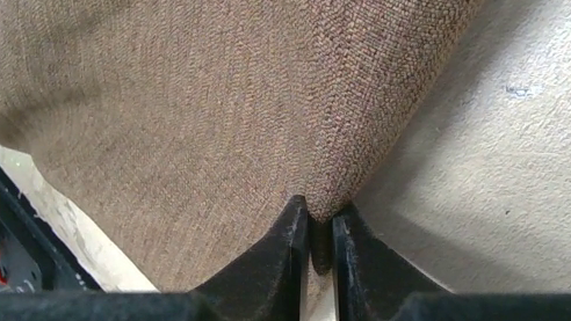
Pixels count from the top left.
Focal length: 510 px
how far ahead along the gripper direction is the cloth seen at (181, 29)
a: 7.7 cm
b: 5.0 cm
b: 5.0 cm
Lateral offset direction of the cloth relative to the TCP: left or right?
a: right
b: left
b: left
